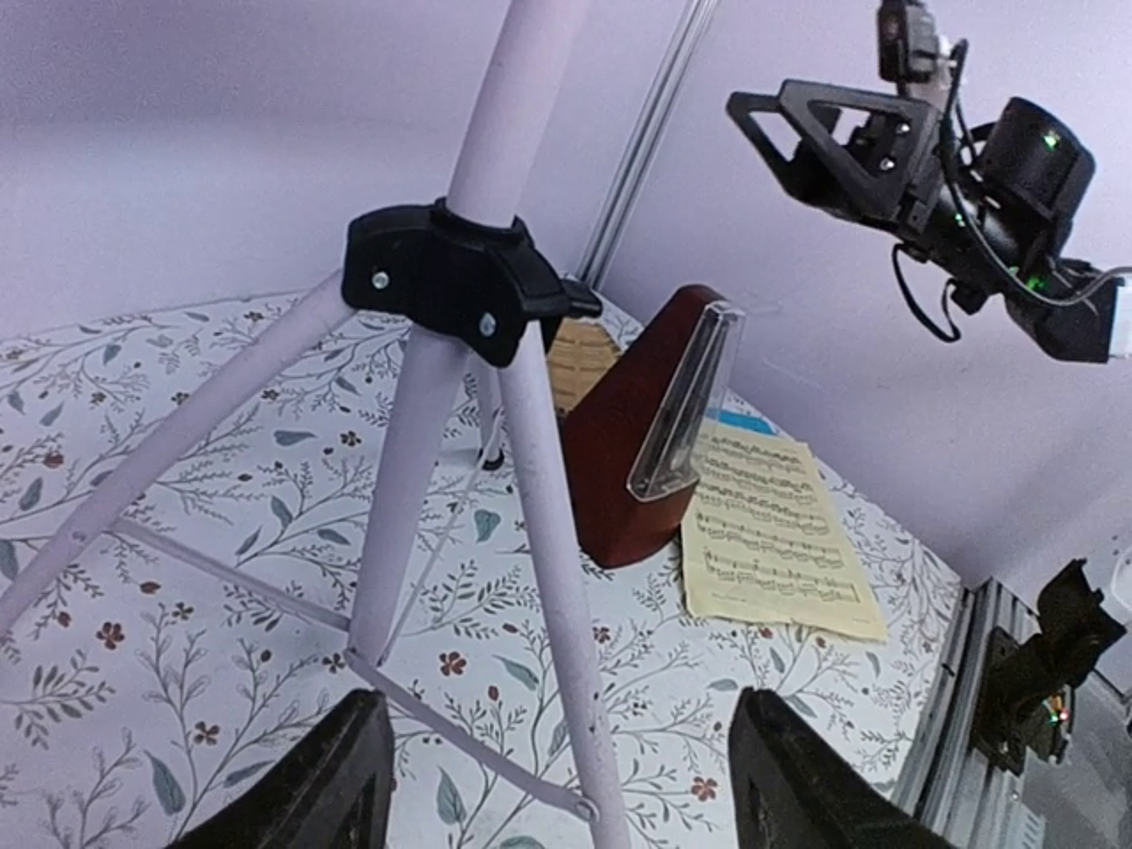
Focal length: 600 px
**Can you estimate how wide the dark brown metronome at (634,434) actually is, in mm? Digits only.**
93

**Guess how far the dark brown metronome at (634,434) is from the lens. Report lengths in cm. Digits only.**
40.2

